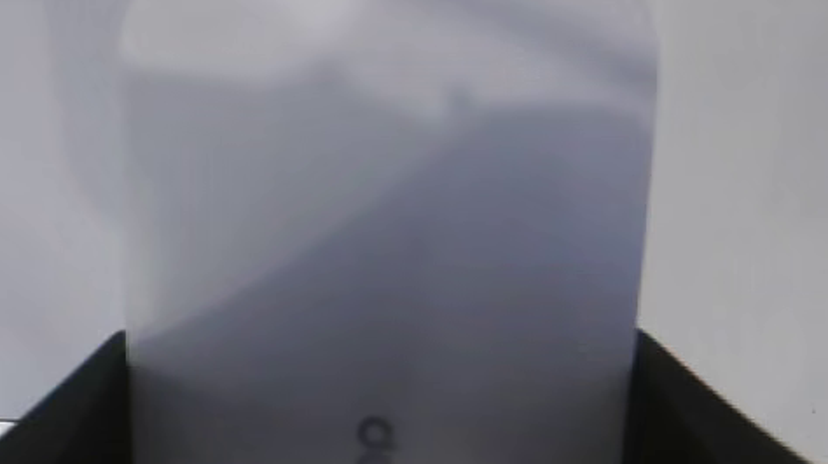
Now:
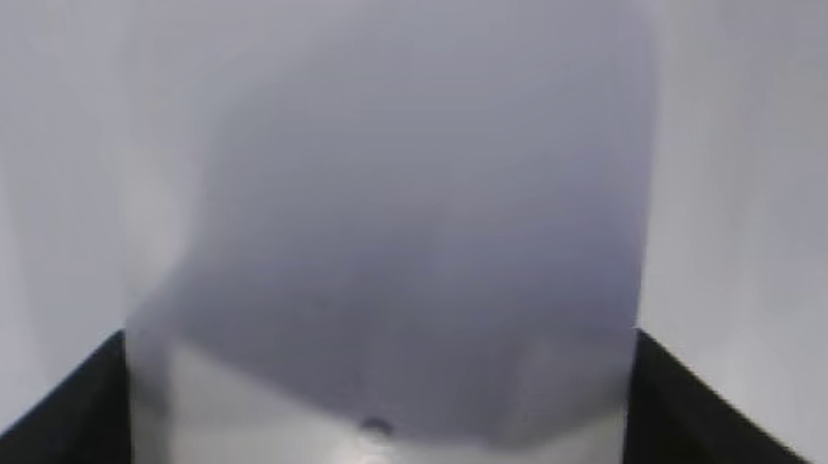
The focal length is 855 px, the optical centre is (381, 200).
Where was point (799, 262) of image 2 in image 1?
out of view
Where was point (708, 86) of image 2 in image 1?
out of view
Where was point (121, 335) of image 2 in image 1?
on the gripper
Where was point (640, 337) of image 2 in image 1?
on the gripper
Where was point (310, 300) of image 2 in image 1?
out of view
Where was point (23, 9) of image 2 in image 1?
out of view
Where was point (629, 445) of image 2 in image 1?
on the gripper
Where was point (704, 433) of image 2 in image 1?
on the gripper
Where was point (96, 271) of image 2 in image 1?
out of view
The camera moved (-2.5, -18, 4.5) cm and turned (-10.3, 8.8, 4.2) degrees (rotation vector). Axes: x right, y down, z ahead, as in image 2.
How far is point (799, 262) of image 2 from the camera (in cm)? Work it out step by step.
Match in image 1: out of view, so can't triangulate
Estimated depth ≈ 18.6 cm
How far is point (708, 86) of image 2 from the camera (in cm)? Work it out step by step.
Match in image 1: out of view, so can't triangulate
Estimated depth ≈ 17.6 cm
